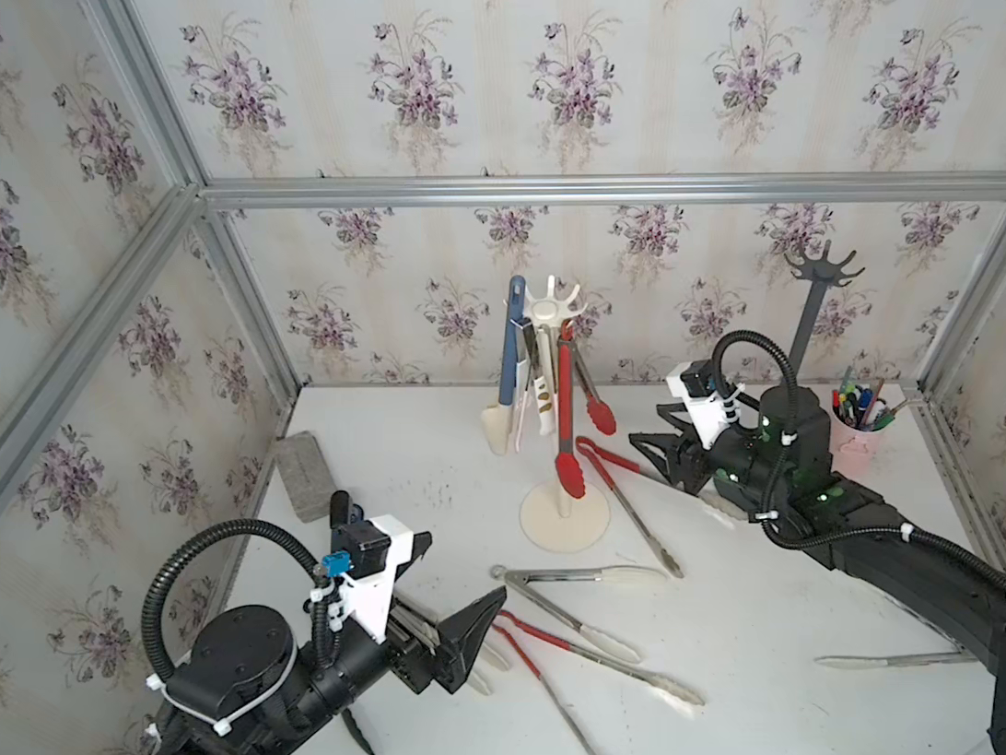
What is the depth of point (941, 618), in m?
0.533
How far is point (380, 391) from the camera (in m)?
1.240
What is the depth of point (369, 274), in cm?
109.9
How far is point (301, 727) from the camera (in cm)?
47.4
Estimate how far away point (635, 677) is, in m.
0.884
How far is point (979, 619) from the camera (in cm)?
49.4
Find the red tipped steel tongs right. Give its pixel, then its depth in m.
(570, 363), 0.764 m
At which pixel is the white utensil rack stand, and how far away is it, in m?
(578, 524), 1.043 m
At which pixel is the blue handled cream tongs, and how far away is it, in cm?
(496, 420), 86.7 cm
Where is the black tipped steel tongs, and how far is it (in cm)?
(350, 719), 82.6 cm
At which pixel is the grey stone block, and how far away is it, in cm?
(309, 484), 105.1 cm
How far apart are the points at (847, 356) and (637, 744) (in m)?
0.796
